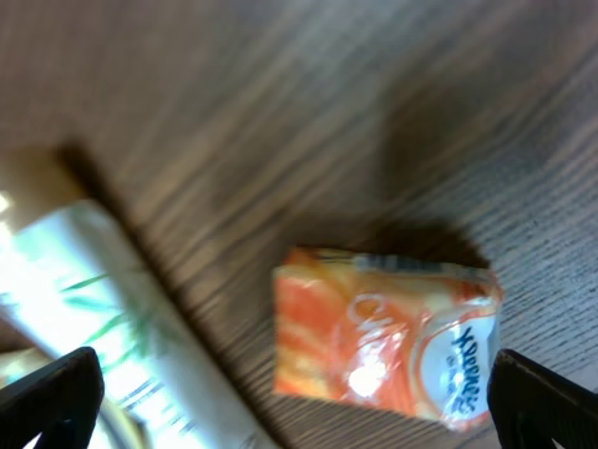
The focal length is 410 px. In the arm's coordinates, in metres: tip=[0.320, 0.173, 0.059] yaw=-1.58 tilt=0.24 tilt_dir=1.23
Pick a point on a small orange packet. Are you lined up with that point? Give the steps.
Small orange packet: at (384, 337)
Going straight down, the gripper lands at: (321, 285)
Gap right in the image ≈ 0.021 m
Gap up in the image ≈ -0.015 m
Image right, in the arm's axes = (cos(yaw), sin(yaw)) = (cos(-1.58), sin(-1.58)) = (-0.009, -1.000)
Image up, in the arm's axes = (-sin(yaw), cos(yaw)) = (1.000, -0.009)
Move = gap right × image right + gap up × image up = 0.021 × (-0.009, -1.000) + (-0.015) × (1.000, -0.009) = (-0.015, -0.021) m
Goal = tip + move = (0.320, 0.173) + (-0.015, -0.021) = (0.305, 0.152) m
Distance to move = √((-0.015)² + (-0.021)²) = 0.026 m
Lined up (within 0.02 m)? 0.026 ≥ 0.02, so no
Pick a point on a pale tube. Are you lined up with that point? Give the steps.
Pale tube: at (110, 312)
Going straight down, the gripper lands at: (321, 285)
Gap right in the image ≈ -0.076 m
Gap up in the image ≈ -0.016 m
Image right, in the arm's axes = (cos(yaw), sin(yaw)) = (cos(-1.58), sin(-1.58)) = (-0.009, -1.000)
Image up, in the arm's axes = (-sin(yaw), cos(yaw)) = (1.000, -0.009)
Move = gap right × image right + gap up × image up = -0.076 × (-0.009, -1.000) + (-0.016) × (1.000, -0.009) = (-0.015, 0.076) m
Goal = tip + move = (0.320, 0.173) + (-0.015, 0.076) = (0.305, 0.249) m
Distance to move = √((-0.015)² + 0.076²) = 0.077 m
Lined up (within 0.02 m)? 0.077 ≥ 0.02, so no
